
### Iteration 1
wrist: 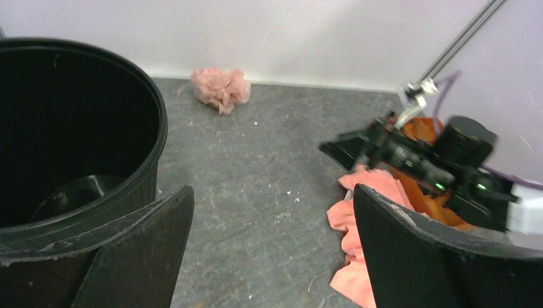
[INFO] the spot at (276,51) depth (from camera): 758 mm.
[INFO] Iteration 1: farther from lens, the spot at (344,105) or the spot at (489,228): The spot at (344,105).
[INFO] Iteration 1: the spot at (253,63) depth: 771 mm.

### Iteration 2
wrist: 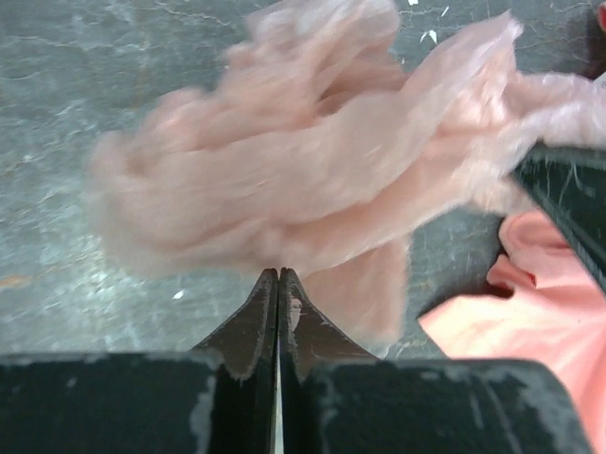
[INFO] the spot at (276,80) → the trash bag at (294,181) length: 39 mm.

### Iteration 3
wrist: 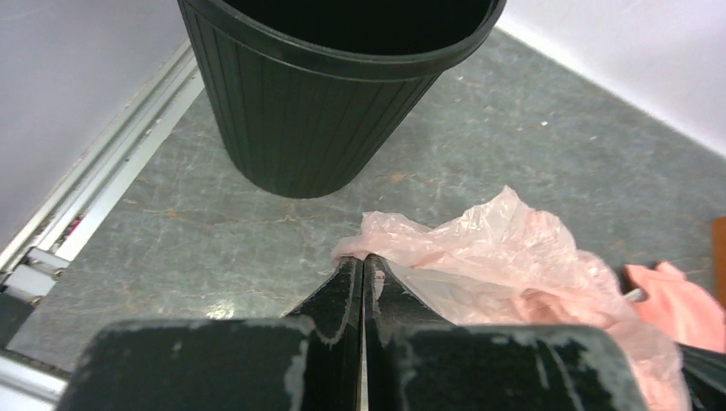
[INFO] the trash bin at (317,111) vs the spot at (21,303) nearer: The trash bin at (317,111).
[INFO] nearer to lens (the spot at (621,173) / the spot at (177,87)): The spot at (177,87).
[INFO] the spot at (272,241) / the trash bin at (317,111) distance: 211 mm.
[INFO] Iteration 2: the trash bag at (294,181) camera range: 147 mm.
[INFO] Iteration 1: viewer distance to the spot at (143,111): 348 mm.
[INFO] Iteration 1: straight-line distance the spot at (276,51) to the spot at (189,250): 551 mm.
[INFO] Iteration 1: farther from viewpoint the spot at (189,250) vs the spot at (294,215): The spot at (294,215).
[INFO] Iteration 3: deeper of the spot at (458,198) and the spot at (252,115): The spot at (458,198).
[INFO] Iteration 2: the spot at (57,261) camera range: 212 mm.
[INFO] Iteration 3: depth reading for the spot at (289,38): 183 mm.
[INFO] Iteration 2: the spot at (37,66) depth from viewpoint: 201 mm.
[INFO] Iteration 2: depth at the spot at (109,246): 218 mm.
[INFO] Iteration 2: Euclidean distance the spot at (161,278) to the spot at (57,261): 55 mm.
